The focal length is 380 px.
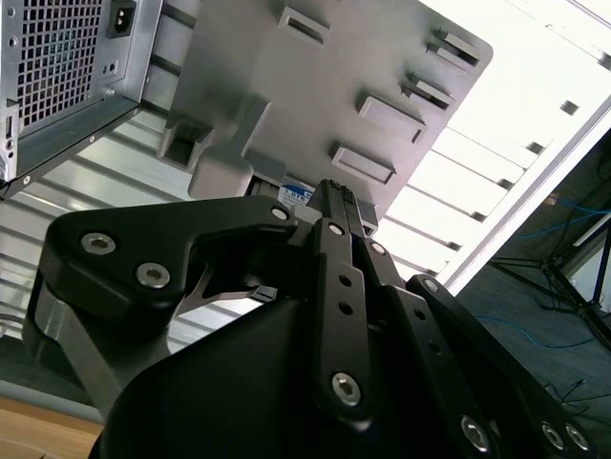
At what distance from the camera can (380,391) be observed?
0.076 meters

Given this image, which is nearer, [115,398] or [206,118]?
[115,398]

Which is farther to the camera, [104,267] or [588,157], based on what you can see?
[588,157]

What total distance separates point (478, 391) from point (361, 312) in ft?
0.127

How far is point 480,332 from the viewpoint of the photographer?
10.7cm

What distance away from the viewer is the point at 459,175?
350 millimetres

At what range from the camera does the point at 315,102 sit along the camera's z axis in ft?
1.025

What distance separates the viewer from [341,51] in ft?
0.955

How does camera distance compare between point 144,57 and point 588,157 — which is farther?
point 588,157

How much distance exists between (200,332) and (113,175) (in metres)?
0.218

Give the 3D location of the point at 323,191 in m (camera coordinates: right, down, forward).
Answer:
(0.008, -0.015, 0.159)

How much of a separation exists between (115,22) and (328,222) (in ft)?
0.750

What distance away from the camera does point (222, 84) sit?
30.9 centimetres

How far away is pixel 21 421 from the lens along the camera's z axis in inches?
30.21

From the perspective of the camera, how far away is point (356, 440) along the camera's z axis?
60 millimetres

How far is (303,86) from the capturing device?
30.6 centimetres

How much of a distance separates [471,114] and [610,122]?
11.9cm

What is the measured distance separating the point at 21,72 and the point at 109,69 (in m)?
0.098

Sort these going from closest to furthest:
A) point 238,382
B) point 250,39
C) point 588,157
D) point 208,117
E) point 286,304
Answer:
point 238,382, point 286,304, point 250,39, point 208,117, point 588,157

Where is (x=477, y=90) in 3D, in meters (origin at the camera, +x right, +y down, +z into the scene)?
(0.143, -0.113, 0.309)

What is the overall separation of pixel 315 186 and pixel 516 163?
7.27 inches

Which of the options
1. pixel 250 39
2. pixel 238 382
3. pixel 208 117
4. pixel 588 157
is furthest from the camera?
pixel 588 157

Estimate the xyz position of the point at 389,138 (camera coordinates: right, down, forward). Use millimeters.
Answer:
(73, -77, 325)
